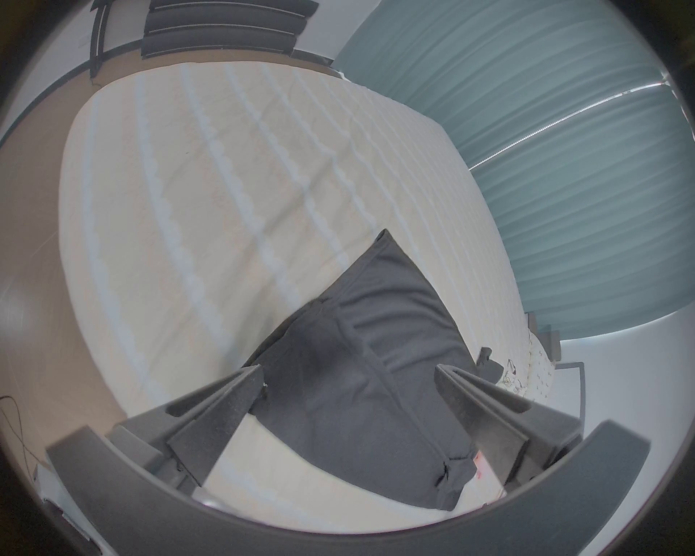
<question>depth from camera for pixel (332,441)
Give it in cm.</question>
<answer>15.7 cm</answer>
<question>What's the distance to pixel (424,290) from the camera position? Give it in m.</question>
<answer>0.289 m</answer>
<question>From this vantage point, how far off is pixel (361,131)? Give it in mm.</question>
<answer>336 mm</answer>
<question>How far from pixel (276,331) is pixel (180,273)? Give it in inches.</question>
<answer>3.9 in</answer>
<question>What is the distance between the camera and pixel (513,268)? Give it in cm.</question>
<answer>121.3 cm</answer>
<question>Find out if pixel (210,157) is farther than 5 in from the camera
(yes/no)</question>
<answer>yes</answer>
